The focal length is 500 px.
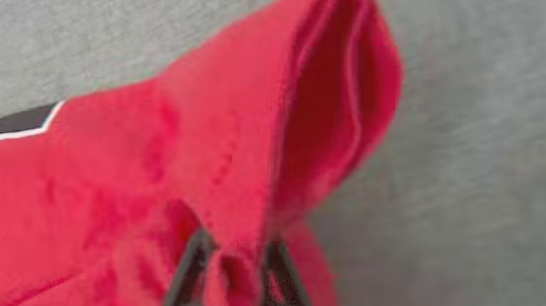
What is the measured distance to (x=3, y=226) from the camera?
7.56 inches

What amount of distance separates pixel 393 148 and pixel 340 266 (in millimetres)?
40

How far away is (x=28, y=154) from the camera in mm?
190

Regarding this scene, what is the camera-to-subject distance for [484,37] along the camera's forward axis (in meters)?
0.151

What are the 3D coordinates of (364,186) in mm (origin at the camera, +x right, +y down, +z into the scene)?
(28, 11, 157)

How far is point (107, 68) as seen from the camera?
0.192m

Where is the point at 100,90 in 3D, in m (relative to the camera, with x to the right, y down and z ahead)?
(-0.066, -0.024, 0.191)

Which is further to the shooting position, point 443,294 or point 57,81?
point 57,81

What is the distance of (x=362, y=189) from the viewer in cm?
15.7

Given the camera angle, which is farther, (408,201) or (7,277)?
(7,277)

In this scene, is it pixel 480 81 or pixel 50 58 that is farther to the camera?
pixel 50 58

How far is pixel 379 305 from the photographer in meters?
0.152

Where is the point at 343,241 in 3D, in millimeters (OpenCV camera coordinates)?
(22, 28, 158)

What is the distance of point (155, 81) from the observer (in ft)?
0.596

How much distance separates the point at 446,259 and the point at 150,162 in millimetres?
99

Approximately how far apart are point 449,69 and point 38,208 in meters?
0.153

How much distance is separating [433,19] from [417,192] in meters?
0.051

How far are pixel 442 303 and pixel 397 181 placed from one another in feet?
0.125

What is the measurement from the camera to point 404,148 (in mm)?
154

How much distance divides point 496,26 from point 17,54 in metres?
0.181

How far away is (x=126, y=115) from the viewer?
0.587 feet
